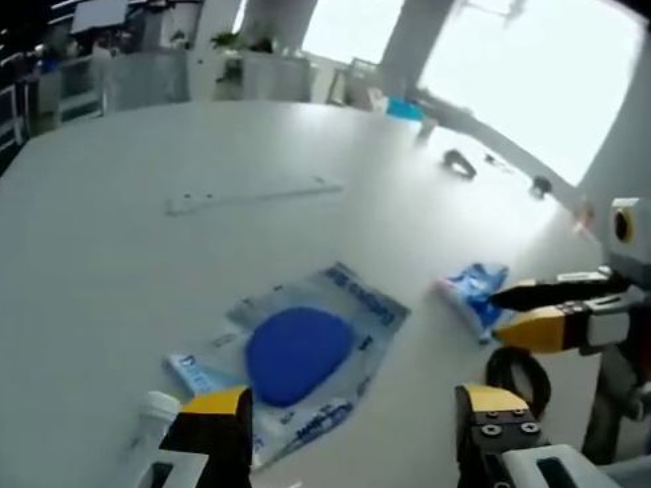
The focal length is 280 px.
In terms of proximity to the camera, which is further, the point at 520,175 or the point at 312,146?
the point at 520,175

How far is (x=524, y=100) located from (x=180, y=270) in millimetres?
2557

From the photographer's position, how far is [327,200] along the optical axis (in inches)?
18.11

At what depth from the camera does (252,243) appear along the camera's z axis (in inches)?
13.32

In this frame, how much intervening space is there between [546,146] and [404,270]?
2210mm

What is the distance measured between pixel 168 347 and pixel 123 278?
0.104 metres

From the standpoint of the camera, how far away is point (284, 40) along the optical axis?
395.3cm

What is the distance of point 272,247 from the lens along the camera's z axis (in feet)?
1.120

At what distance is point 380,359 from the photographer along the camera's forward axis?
256mm

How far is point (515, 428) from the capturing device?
0.063m

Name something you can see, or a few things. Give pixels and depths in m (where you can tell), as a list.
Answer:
- blue tissue pack [472,292]
- black cable coil [516,376]
- long pale ruler [252,194]: 0.421 m
- white table [92,276]
- white cap [156,410]: 0.134 m

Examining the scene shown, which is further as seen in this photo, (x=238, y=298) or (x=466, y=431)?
(x=238, y=298)

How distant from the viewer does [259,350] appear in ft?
0.727

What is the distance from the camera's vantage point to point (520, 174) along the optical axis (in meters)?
1.400

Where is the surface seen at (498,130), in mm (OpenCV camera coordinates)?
(1430, -1009, 1940)

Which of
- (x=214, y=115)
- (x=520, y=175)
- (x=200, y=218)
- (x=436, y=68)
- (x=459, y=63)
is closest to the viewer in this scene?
(x=200, y=218)

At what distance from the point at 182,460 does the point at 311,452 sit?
16.4 centimetres

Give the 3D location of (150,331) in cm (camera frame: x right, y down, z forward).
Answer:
(-16.3, 7.5, 21.5)
